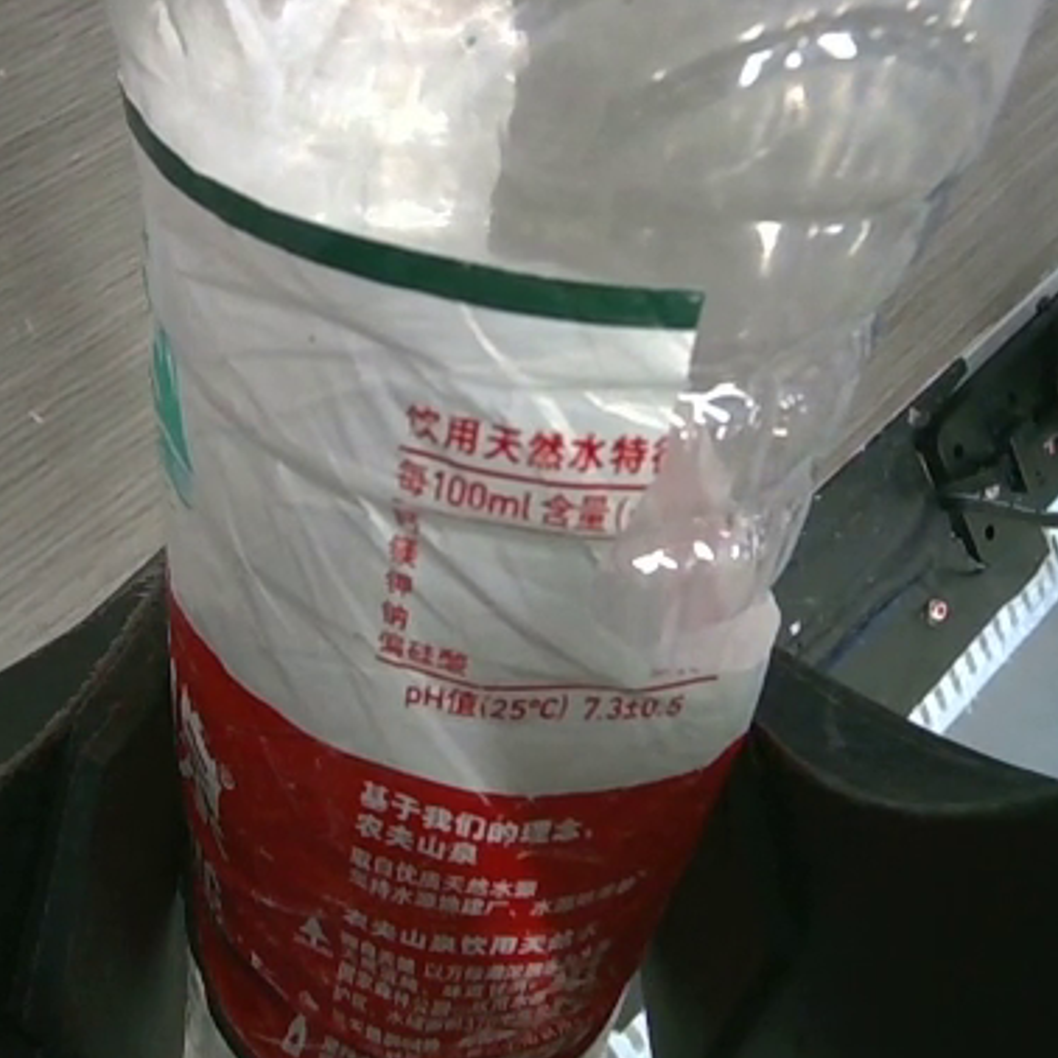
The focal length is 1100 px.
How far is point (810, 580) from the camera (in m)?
0.41
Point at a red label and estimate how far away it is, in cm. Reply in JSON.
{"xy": [404, 933], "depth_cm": 8.2}
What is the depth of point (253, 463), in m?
0.07
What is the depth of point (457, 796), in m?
0.07
